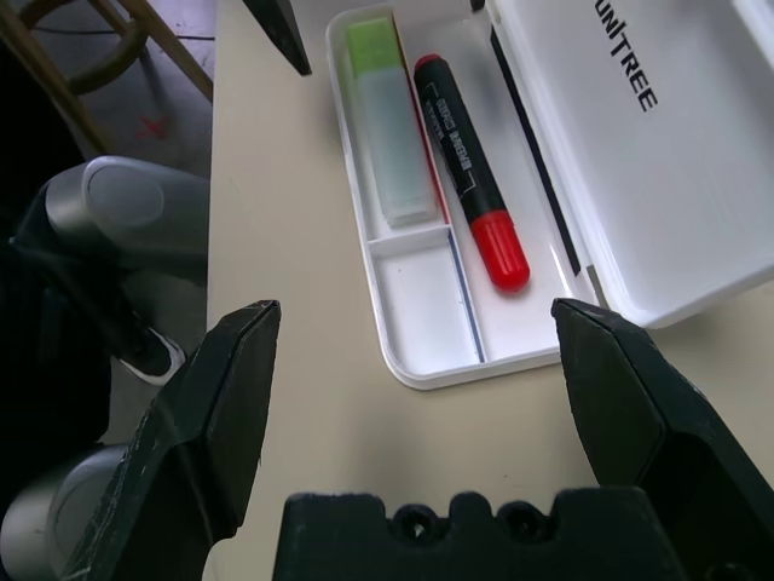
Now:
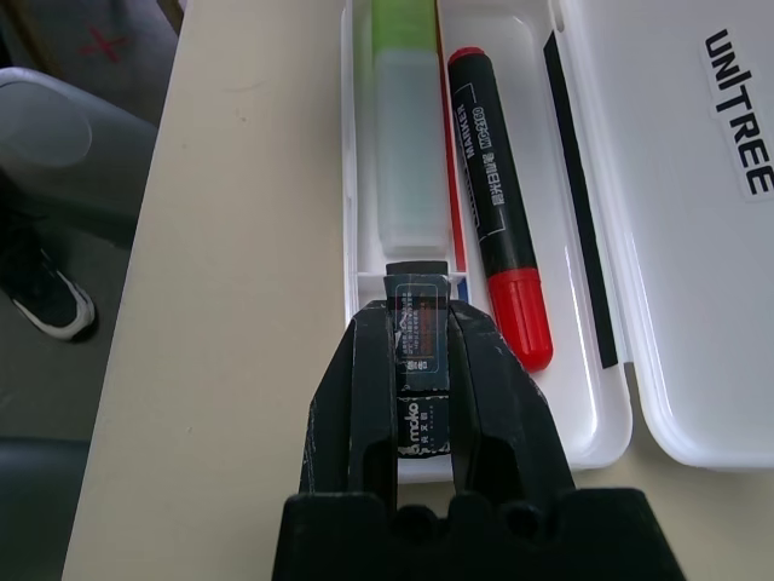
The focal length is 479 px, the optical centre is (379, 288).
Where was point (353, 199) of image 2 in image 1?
[358, 189]
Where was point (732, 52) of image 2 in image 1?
[611, 10]
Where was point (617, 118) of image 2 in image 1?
[551, 79]
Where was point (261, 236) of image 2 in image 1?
[296, 231]
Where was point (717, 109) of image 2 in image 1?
[611, 54]
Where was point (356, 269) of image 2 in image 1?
[367, 240]
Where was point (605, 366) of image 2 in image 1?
[575, 273]
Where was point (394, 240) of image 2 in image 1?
[394, 212]
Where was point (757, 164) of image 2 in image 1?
[642, 88]
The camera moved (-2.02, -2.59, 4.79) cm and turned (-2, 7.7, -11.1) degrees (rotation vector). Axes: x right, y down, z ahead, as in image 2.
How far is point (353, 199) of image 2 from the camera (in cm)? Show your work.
Same point in image 1: (358, 189)
Lens distortion: small
With the camera's turn undone = (358, 189) rotated by (2, -7.7, 11.1) degrees = (314, 162)
Disparity in x = 314 − 353 = -39 px
Pixels from centre = 314 − 379 = -65 px
Depth = (focal length × move right − pixels from centre × move ahead) ÷ disparity = (479 × (-2.02) − (-65) × 4.79) ÷ (-39) = (-967.58 − (-311.35)) ÷ (-39) = -656.23 ÷ (-39) = 16.8 cm
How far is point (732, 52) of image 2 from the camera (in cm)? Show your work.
Same point in image 1: (611, 10)
Lens distortion: small
With the camera's turn undone = (611, 10) rotated by (2, -7.7, 11.1) degrees = (587, 47)
Disparity in x = 587 − 732 = -145 px
Pixels from centre = 587 − 379 = 208 px
Depth = (focal length × move right − pixels from centre × move ahead) ÷ disparity = (479 × (-2.02) − 208 × 4.79) ÷ (-145) = (-967.58 − 996.32) ÷ (-145) = -1963.9 ÷ (-145) = 13.5 cm
